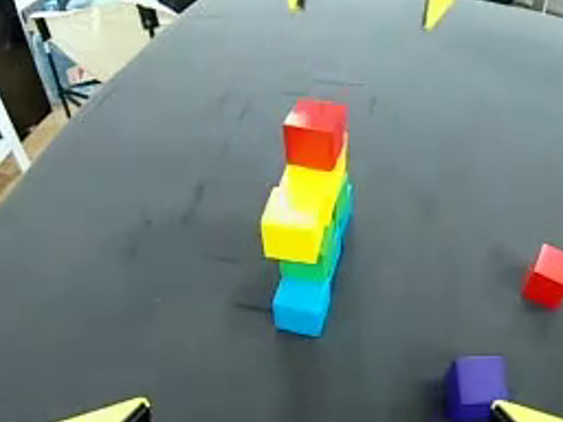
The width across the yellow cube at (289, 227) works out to 0.033 metres.
